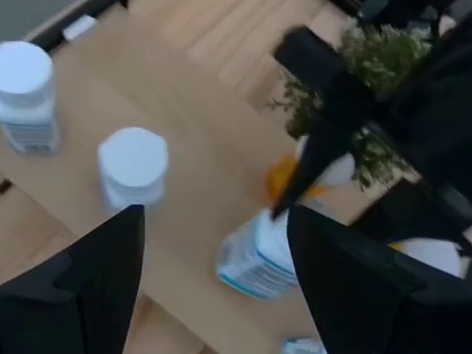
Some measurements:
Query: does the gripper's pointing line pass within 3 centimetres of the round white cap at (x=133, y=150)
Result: No.
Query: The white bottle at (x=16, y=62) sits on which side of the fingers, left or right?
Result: Easy: left.
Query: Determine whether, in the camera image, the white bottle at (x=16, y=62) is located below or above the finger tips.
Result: In the camera image, the white bottle at (x=16, y=62) is above the finger tips.
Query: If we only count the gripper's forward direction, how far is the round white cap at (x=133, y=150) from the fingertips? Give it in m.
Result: 0.114 metres in the pointing direction.
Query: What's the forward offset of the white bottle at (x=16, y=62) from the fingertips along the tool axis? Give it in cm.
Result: Approx. 13.4 centimetres.
